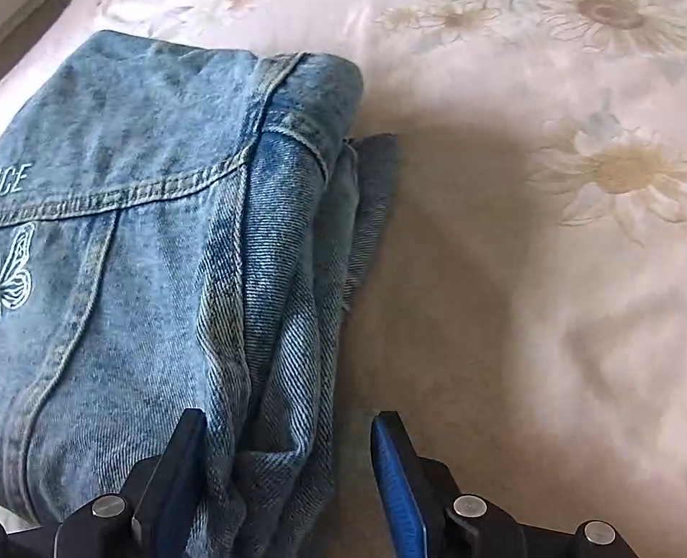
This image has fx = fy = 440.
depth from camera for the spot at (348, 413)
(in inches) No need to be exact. ~6 in
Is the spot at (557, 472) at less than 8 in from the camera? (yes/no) yes
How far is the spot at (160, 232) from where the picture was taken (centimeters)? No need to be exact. ~16 cm
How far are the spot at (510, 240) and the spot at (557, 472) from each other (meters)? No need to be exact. ~0.09 m
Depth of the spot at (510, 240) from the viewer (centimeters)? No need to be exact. ~17 cm
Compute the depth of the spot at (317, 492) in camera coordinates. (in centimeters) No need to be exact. ~12 cm
